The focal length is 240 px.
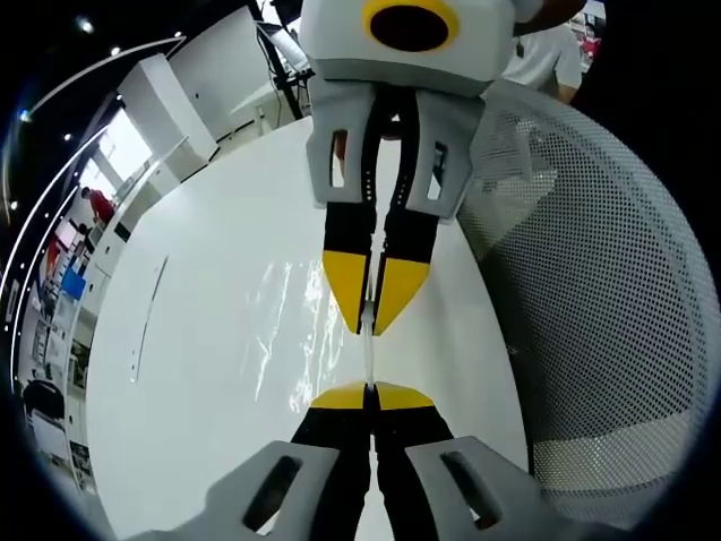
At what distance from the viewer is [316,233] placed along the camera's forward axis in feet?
1.041

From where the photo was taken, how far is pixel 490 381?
0.548ft

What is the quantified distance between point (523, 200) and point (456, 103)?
0.495 ft

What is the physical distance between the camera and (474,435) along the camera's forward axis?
5.78 inches

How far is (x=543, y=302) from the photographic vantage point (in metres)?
0.179

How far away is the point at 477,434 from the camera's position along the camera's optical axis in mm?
147

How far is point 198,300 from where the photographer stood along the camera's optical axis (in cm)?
32.2

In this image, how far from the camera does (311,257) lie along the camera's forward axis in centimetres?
29.6

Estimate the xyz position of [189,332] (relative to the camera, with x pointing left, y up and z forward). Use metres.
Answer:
(0.264, -0.094, 0.292)

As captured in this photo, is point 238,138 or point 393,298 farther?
point 238,138

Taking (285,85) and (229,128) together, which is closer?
(285,85)

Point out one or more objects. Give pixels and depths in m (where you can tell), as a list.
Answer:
- white table (192,372): 0.252 m
- clear plastic zip bag (284,329)

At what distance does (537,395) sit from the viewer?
17.0cm

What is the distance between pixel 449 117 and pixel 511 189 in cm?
15.3

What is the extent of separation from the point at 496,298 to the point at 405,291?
0.167 m

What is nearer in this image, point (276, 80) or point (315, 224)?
point (315, 224)

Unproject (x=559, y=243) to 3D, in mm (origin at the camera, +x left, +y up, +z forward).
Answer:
(-177, 24, 158)

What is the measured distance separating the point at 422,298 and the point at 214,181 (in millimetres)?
674
